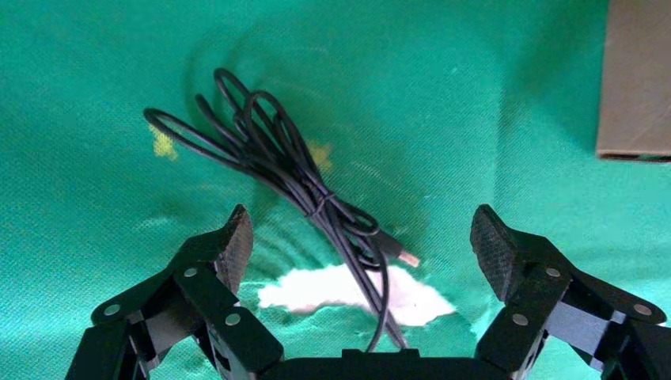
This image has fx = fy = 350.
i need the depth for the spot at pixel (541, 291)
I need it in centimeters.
Approx. 8.9 cm
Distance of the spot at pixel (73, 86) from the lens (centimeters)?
Approx. 14.3 cm
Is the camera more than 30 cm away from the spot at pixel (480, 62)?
No
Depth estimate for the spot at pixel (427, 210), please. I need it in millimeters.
Approx. 181 mm
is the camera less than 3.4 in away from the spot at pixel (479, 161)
No
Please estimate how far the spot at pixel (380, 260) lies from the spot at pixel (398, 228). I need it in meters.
Approx. 0.021 m
